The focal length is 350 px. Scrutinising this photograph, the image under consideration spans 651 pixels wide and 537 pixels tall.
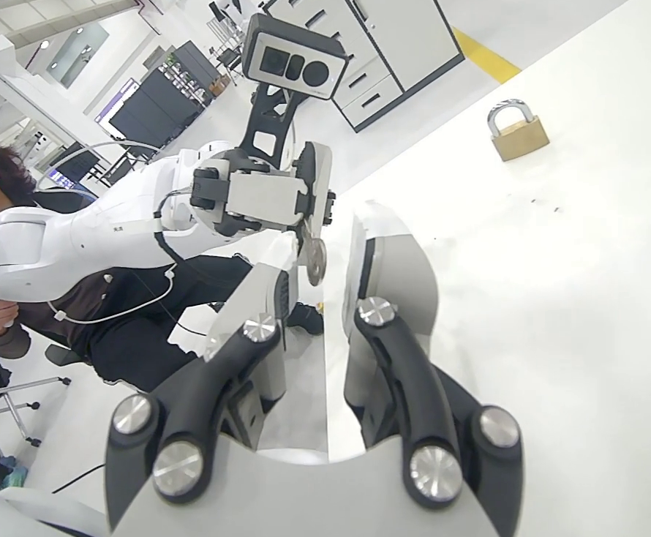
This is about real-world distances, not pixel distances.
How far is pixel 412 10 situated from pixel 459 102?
0.59m

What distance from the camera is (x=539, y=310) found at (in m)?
0.27

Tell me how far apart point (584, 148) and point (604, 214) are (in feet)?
0.26

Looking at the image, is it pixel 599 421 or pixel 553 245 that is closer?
pixel 599 421

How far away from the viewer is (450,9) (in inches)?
98.35

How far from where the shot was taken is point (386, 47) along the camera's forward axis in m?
1.91

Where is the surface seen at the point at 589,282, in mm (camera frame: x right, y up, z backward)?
(184, -9, -255)

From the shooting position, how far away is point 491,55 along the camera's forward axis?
1839mm

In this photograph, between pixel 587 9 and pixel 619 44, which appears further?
pixel 587 9

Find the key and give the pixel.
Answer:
(317, 262)

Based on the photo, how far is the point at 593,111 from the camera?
1.068ft

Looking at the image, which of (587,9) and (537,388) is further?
(587,9)

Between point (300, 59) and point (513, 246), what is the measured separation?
0.23 metres

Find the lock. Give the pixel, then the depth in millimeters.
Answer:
(519, 130), 334 millimeters

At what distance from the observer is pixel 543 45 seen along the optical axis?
1.59 metres

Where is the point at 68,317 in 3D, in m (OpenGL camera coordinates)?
(-0.860, -0.168, -1.100)

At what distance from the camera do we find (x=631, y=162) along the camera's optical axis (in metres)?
0.28

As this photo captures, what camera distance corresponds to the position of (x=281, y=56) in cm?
20.9

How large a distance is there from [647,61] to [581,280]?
0.24m
